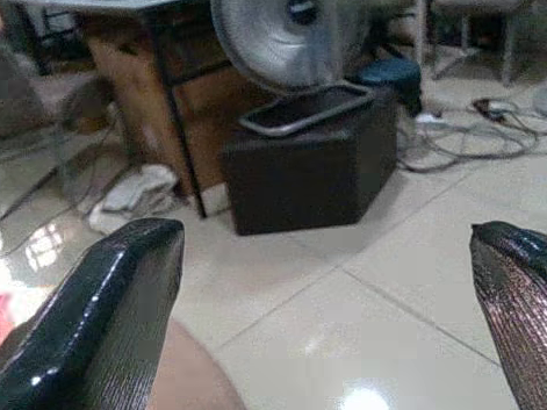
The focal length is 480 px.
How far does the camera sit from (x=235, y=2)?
1.13 metres

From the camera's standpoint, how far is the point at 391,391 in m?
0.91

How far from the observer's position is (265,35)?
1.17 m

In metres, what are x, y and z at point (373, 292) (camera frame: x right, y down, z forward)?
(0.233, 0.203, 1.104)

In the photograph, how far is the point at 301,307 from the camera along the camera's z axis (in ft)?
3.61

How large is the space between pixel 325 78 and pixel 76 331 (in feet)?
4.07

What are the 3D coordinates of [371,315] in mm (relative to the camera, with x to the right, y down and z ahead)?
(217, 245, 1053)

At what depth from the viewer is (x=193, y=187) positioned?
1.41 metres

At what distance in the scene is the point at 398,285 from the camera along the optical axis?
1.11 m

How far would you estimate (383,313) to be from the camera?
1054 millimetres

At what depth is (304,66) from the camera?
3.974 ft

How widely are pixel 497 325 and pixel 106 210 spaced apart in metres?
1.53

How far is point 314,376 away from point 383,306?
0.758 feet

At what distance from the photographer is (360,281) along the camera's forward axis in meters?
1.14

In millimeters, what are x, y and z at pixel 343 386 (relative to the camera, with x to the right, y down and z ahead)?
(138, 357, 938)

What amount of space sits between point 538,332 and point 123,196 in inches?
59.18

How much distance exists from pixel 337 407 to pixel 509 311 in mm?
908
